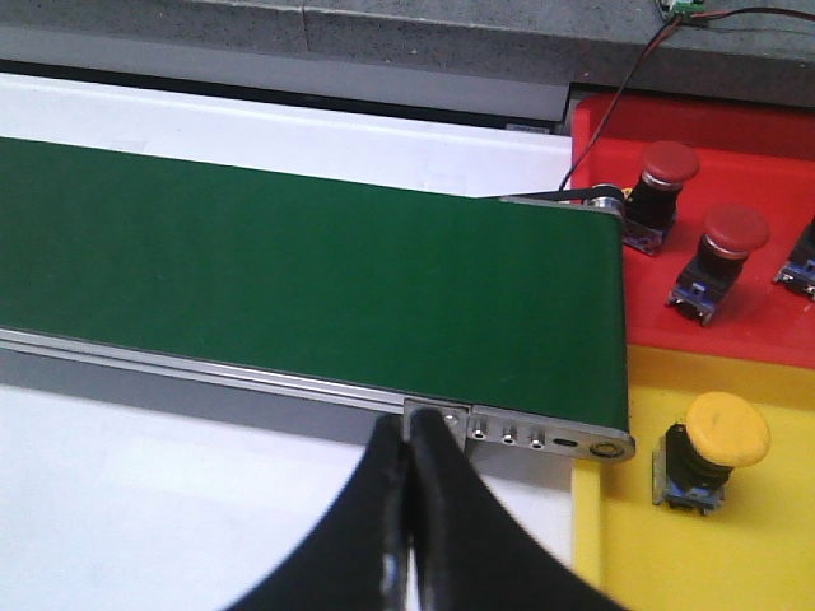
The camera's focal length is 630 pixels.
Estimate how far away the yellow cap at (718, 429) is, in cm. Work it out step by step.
Actual span ≈ 3.6 cm
Endpoints: (687, 429), (768, 429)
Apparent span = 768 − 687 = 81 px
Depth = focal length × actual span / apparent span = 630 × 3.6 / 81 = 28.0 cm
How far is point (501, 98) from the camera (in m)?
0.54
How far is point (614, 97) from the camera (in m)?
0.51
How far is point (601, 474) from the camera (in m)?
0.36
